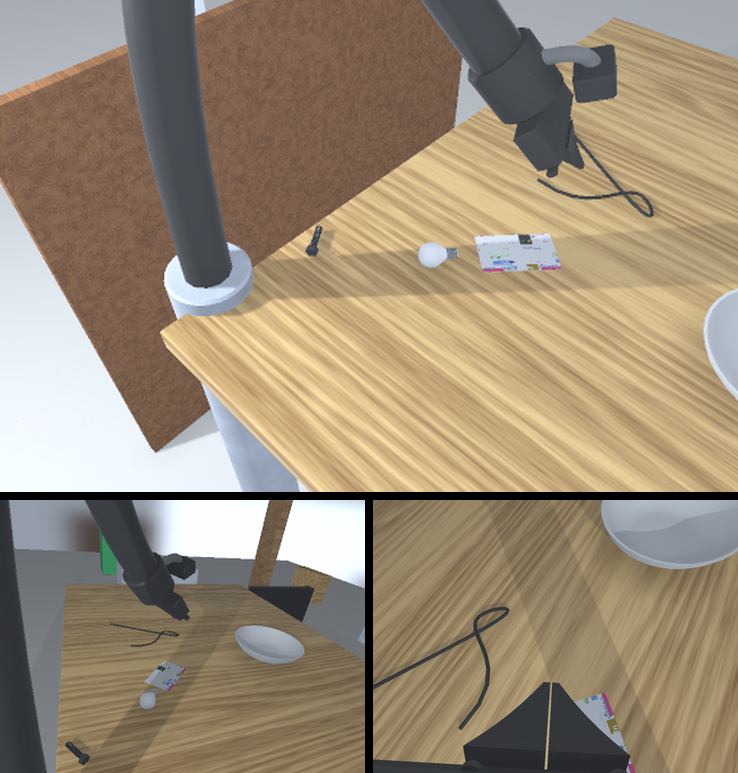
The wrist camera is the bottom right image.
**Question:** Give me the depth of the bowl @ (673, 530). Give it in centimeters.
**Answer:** Approximately 25.1 centimeters.

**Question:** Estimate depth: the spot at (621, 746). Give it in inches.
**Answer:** Close to 6.7 inches.

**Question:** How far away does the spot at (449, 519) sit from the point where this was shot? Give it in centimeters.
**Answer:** Depth: 29.5 centimeters.

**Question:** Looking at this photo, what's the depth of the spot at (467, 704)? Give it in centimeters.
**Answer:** 19.4 centimeters, roughly.

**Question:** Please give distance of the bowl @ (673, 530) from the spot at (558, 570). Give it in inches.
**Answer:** I get 6.5 inches.

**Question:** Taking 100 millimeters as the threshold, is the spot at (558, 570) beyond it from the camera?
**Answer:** yes

